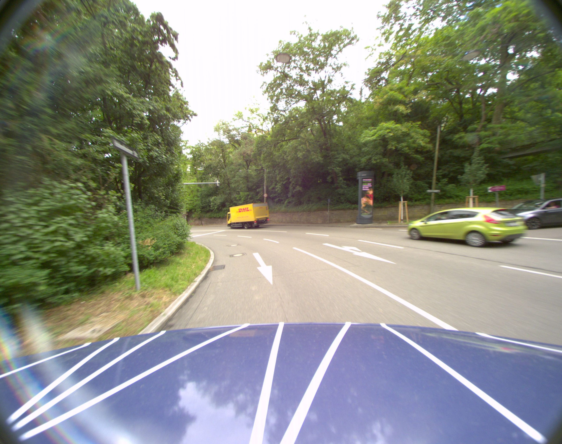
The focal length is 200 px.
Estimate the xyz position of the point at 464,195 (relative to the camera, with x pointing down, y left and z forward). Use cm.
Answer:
(-270, -1689, 1824)

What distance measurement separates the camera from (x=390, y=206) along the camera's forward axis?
20.8m

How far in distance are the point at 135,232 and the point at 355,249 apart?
851 centimetres

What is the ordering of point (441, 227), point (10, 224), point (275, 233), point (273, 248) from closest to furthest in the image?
point (10, 224) → point (441, 227) → point (273, 248) → point (275, 233)

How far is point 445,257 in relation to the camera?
21.5 feet

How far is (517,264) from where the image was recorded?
5.40 m

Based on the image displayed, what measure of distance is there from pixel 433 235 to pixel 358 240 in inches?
140

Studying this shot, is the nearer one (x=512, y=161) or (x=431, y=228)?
(x=431, y=228)

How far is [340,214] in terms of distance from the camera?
76.0ft

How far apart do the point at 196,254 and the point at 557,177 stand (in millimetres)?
29438

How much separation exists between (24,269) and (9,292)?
0.43 meters

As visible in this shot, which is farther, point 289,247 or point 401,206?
point 401,206

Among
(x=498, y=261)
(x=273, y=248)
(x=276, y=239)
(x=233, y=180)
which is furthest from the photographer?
(x=233, y=180)

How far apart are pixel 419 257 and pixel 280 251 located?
5823 millimetres

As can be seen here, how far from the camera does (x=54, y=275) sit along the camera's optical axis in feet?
9.93

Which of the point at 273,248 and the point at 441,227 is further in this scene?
the point at 273,248

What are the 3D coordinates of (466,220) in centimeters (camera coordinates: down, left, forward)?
(-14, -724, 773)

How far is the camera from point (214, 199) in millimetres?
40063

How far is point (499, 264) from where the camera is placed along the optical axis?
5432mm

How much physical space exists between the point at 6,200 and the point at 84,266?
141 cm

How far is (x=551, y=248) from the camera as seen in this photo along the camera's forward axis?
6.85m

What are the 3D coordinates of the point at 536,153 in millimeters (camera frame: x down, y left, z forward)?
(-7137, -25795, 19995)

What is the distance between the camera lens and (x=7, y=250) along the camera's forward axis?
278 cm
